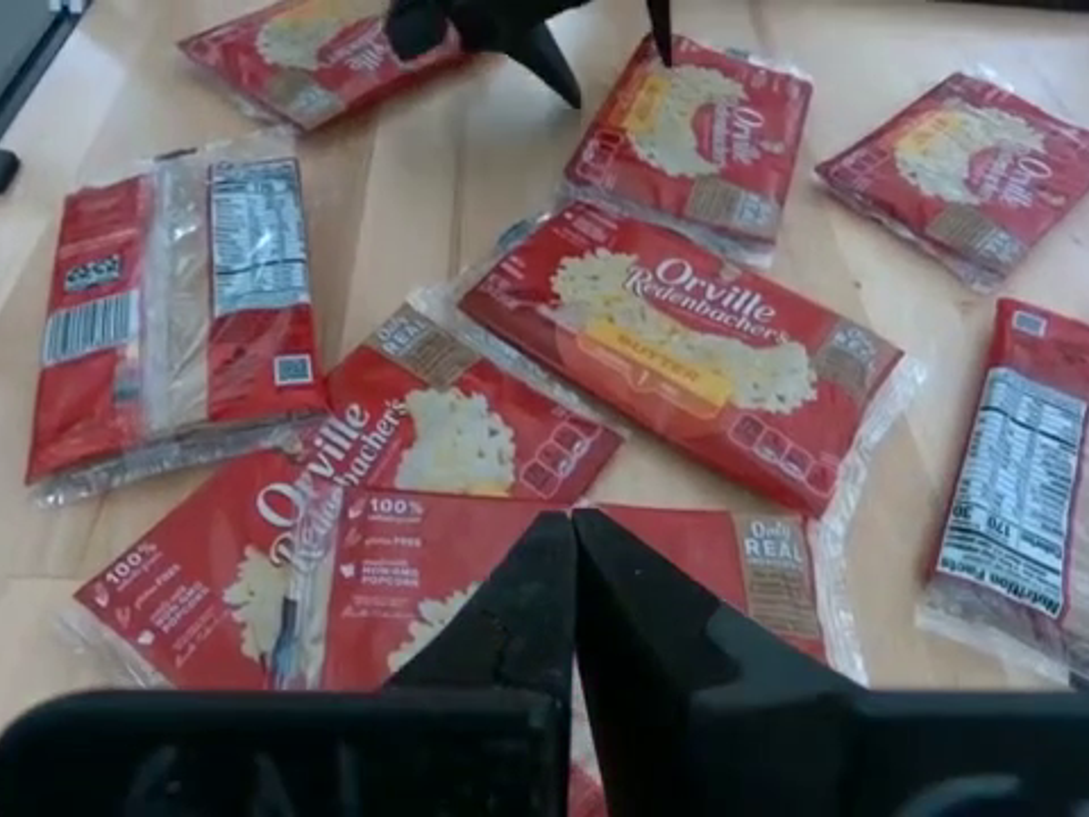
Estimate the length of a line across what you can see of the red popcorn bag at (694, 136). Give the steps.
Actual size: about 10.4 cm
Endpoints: (606, 101), (793, 176)
Size in pixels = sqrt((793 - 606)^2 + (176 - 101)^2) = 201 px
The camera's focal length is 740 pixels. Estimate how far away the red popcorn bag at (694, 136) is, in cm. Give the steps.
Depth = focal length * actual size / size in pixels = 740 * 10.4 / 201 = 38.3 cm
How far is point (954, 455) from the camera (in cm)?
29.0
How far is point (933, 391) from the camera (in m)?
0.31
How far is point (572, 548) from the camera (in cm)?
8.9
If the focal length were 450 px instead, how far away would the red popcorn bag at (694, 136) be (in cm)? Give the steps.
Depth = focal length * actual size / size in pixels = 450 * 10.4 / 201 = 23.3 cm
